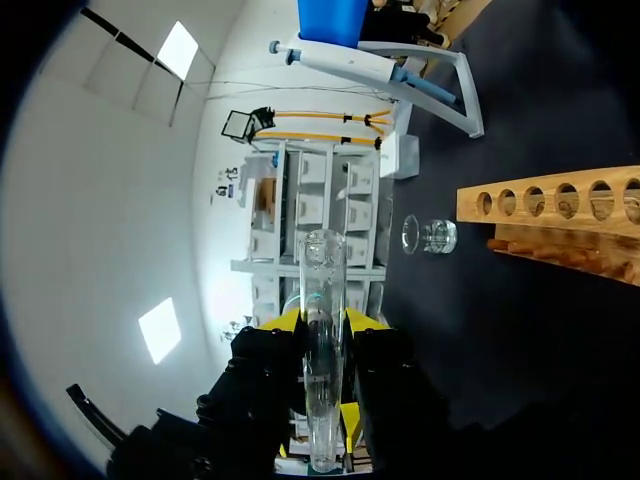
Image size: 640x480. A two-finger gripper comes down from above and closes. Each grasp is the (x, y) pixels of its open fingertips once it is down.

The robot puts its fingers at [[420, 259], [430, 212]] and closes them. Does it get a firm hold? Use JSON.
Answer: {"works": true}

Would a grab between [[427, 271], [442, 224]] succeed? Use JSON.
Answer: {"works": false, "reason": "slips"}

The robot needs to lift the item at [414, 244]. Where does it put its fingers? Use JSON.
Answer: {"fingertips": [[423, 260], [425, 210]]}

